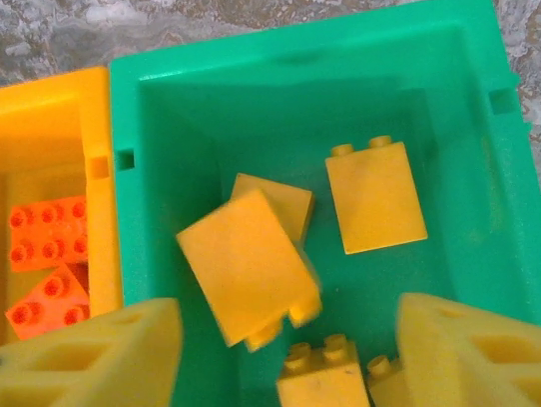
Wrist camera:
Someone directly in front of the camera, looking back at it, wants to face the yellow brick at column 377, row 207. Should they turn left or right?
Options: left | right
left
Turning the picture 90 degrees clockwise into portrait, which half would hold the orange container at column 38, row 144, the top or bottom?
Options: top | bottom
top
